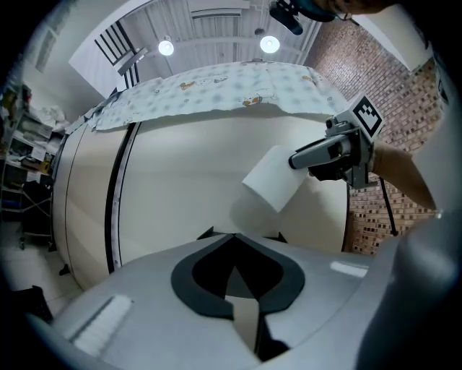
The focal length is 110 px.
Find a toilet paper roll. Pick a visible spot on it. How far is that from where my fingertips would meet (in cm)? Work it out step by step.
Where the fingertips would meet: at (239, 233), depth ≈ 11.0 cm
Toilet paper roll: at (274, 178), depth ≈ 17.3 cm
Ahead = object depth - fingertip depth = 17.3 - 11.0 = 6.3 cm
Right of the fingertips ≈ 6.3 cm
Down from the fingertips ≈ -6.2 cm
Distance = sqrt(ahead^2 + right^2 + down^2) = sqrt(6.3^2 + 6.3^2 + (-6.2)^2) = 10.9 cm
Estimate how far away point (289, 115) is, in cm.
30.8
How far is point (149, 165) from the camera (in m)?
0.368
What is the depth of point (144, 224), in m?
0.329
